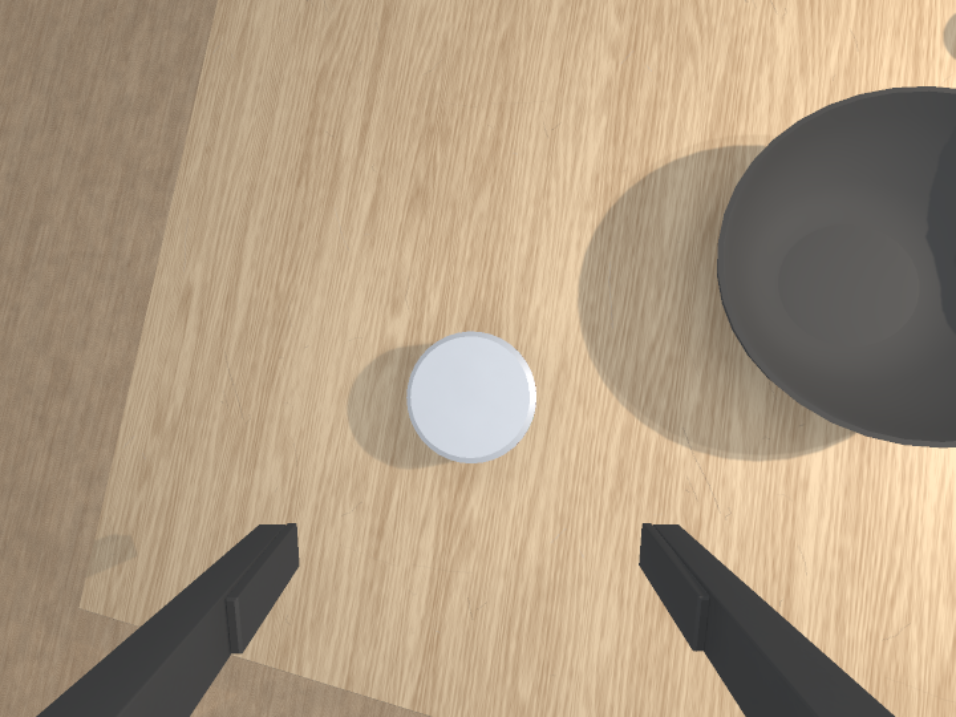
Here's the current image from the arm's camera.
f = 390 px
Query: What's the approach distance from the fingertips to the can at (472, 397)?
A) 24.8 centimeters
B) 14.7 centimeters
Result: B
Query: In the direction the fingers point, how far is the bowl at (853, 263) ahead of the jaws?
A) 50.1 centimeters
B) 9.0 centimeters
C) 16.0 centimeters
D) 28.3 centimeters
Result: C
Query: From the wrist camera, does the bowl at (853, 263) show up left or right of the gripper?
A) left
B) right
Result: B
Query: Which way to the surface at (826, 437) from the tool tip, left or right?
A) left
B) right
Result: B
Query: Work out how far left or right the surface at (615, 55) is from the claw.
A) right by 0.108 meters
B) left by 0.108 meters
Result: A
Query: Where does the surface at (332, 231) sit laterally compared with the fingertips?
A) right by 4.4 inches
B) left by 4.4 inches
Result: B
